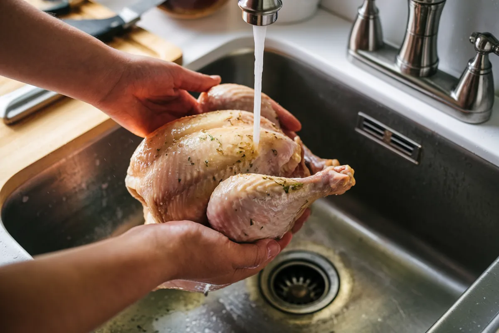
Give your best guess for how wide the chicken leg at (270, 202) is. [centimeters] Number only.
7.0

how wide is the drain strainer basket, more than 30 cm?
No.

What distance is the drain strainer basket from the camera at, in centimeters? Number only.
104.3

